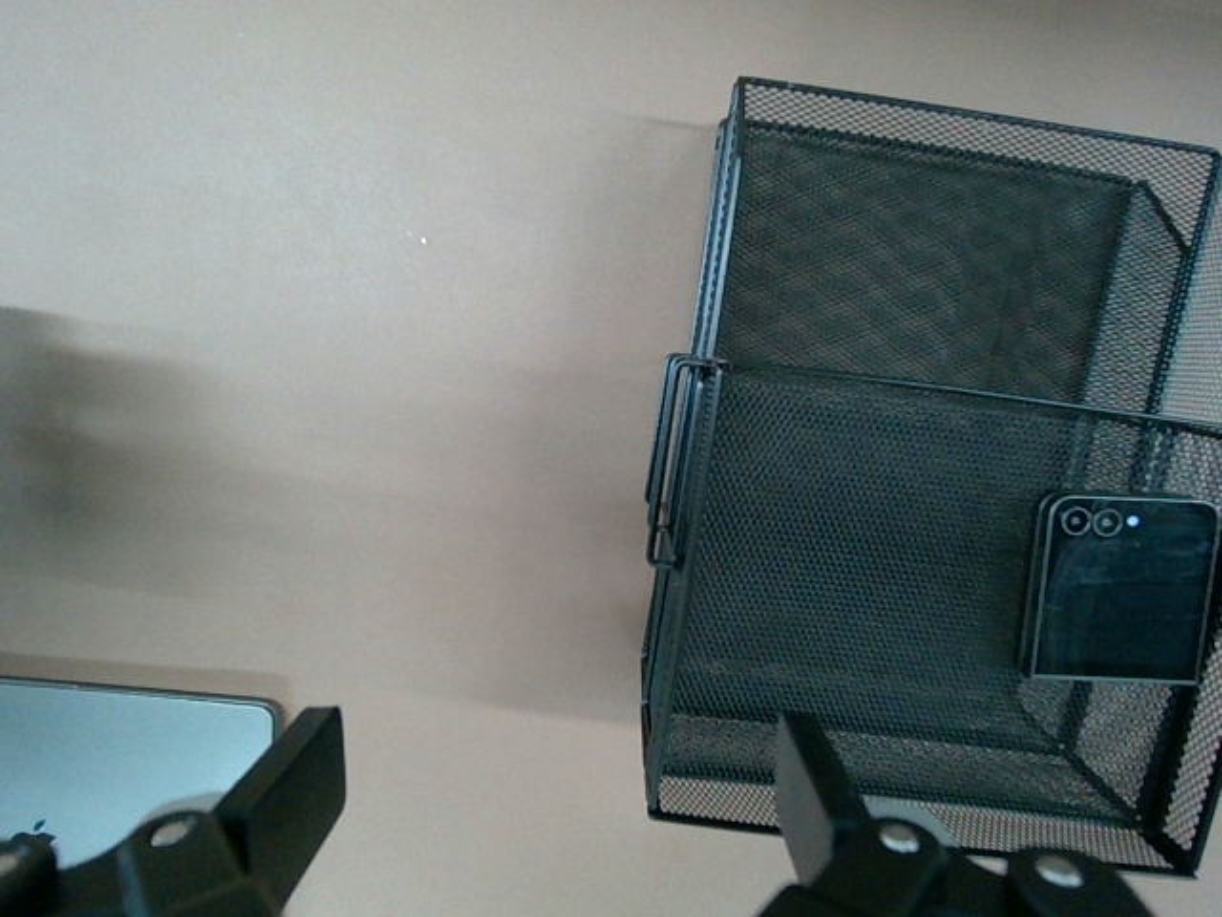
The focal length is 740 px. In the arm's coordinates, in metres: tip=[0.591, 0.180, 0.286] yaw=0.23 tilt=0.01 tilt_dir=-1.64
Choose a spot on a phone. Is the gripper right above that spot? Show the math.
Phone: at (1121, 564)
Going straight down, the gripper lands at: (595, 499)
Offset right in the picture ≈ 0.227 m
Offset up in the picture ≈ -0.005 m
Picture right, in the arm's axes = (cos(yaw), sin(yaw)) = (cos(0.23), sin(0.23)) = (0.974, 0.228)
Picture up, in the arm's axes = (-sin(yaw), cos(yaw)) = (-0.228, 0.974)
Move = offset right × picture right + offset up × picture up = 0.227 × (0.974, 0.228) + (-0.005) × (-0.228, 0.974) = (0.222, 0.047) m
Goal = tip + move = (0.591, 0.180) + (0.222, 0.047) = (0.813, 0.227) m
Distance to move = √(0.222² + 0.047²) = 0.227 m
Lined up (within 0.02 m)? 0.227 ≥ 0.02, so no
